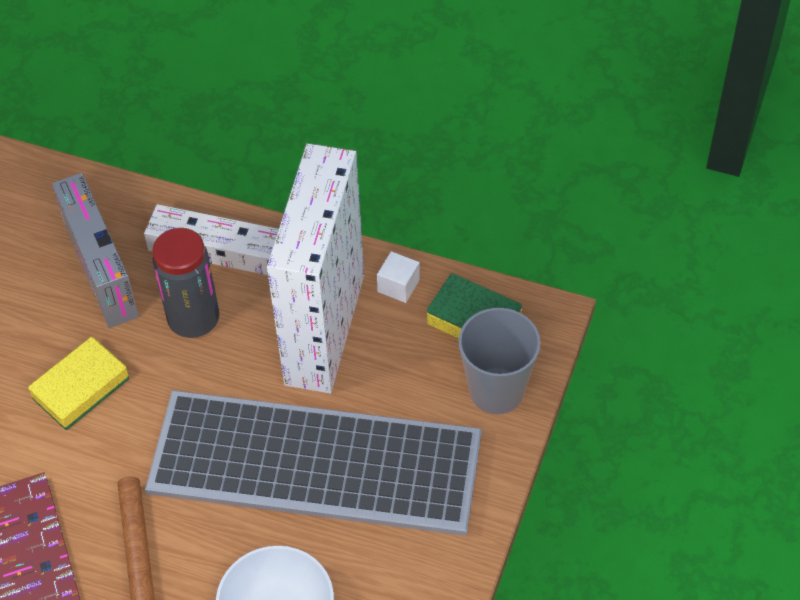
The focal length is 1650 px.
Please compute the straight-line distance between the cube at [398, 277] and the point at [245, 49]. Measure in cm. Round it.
145
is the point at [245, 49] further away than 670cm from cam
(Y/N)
N
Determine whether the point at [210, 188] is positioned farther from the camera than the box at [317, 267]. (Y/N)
Y
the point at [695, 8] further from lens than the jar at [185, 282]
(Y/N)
Y
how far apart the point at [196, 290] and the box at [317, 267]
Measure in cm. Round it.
22
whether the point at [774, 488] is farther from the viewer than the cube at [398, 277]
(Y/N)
Y
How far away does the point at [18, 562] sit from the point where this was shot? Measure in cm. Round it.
177
